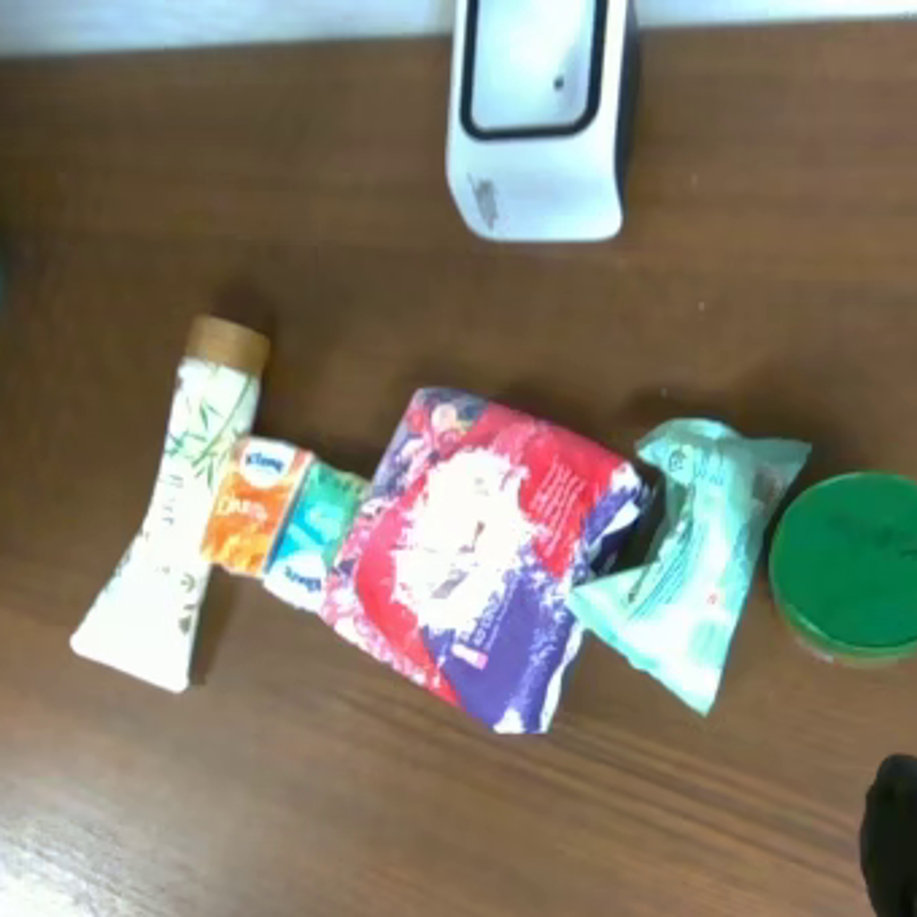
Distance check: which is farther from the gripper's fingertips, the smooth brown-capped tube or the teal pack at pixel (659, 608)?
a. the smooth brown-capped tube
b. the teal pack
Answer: a.
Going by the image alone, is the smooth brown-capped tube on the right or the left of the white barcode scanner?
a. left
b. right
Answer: a.
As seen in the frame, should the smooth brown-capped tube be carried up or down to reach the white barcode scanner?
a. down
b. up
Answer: b.
